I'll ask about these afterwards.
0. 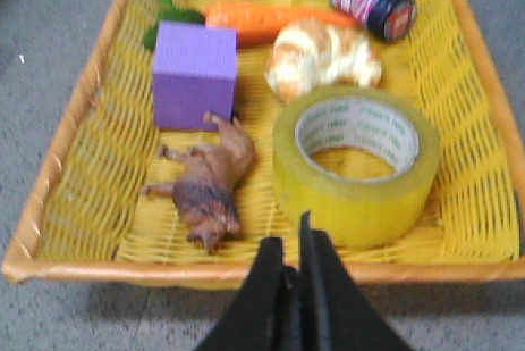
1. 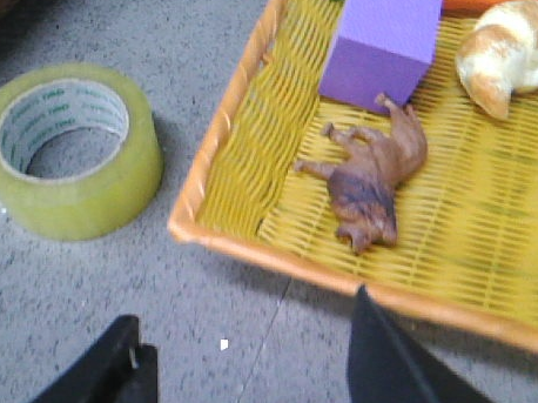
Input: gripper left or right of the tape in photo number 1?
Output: right
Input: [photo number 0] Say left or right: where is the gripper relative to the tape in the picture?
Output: left
